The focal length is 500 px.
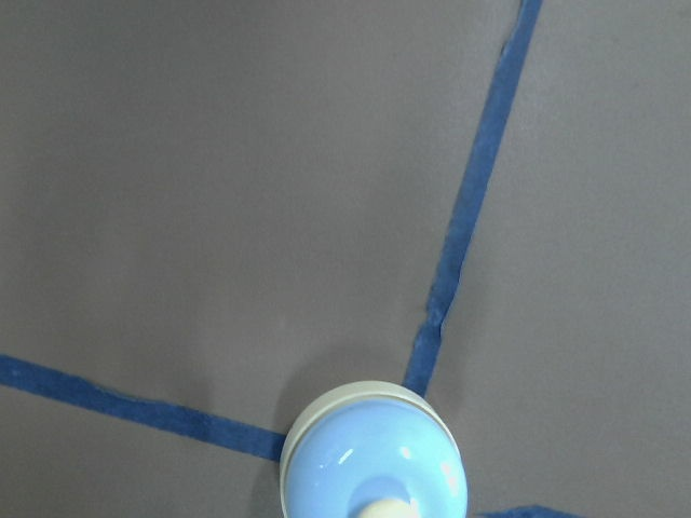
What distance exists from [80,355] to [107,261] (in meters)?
0.034

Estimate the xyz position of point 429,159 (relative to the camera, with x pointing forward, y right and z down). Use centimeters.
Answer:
(18.5, 3.1, -3.8)

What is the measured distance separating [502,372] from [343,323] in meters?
0.063

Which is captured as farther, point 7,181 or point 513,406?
point 513,406

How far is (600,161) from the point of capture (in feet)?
0.632

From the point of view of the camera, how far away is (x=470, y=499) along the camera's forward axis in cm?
18.9

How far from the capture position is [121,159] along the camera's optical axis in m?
0.173

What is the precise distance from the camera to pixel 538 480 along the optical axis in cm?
19.1

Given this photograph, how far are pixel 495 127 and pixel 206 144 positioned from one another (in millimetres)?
106

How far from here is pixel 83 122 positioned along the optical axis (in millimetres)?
172

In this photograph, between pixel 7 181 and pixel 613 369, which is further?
pixel 613 369

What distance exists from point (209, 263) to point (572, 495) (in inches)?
6.42

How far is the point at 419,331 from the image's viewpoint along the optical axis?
0.610ft

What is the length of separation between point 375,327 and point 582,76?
0.407ft

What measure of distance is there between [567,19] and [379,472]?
6.94 inches

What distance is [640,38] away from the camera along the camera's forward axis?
194 mm

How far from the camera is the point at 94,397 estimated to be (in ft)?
0.572

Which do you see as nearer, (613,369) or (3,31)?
(3,31)

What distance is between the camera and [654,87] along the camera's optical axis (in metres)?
0.195

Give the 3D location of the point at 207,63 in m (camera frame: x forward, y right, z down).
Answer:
(0.176, -0.049, -0.070)

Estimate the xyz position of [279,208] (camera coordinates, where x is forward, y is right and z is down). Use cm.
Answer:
(17.9, -2.4, -1.9)
